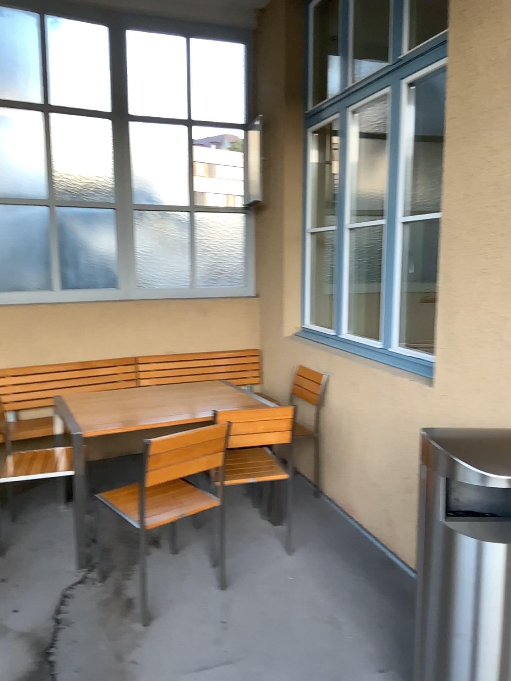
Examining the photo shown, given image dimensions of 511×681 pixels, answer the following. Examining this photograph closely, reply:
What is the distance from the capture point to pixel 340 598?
266 cm

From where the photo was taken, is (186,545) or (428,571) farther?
(186,545)

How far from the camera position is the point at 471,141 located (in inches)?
91.8

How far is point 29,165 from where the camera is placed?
14.0ft

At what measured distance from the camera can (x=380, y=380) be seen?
317cm

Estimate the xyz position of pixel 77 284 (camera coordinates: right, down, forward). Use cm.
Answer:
(-143, -39, 455)

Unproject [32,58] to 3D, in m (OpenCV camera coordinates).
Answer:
(-1.65, -2.03, 4.19)

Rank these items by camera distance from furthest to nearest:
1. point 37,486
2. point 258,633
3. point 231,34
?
point 231,34
point 37,486
point 258,633

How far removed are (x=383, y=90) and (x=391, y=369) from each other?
1603mm

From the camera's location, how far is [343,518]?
3527 mm

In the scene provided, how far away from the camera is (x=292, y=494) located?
387cm

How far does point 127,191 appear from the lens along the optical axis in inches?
182

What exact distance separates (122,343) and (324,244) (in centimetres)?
181

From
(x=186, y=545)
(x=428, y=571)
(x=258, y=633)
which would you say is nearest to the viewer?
(x=428, y=571)

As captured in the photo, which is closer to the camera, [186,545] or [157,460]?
[157,460]

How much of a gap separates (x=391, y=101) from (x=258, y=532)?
2565mm

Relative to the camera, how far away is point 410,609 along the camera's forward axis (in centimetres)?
256

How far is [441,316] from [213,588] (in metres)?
1.69

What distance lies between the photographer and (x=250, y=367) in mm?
4945

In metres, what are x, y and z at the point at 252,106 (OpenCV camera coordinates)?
(-0.01, -1.87, 4.66)

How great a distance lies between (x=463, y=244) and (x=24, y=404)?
328cm

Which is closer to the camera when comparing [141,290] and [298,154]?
[298,154]

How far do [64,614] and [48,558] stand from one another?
0.54 m
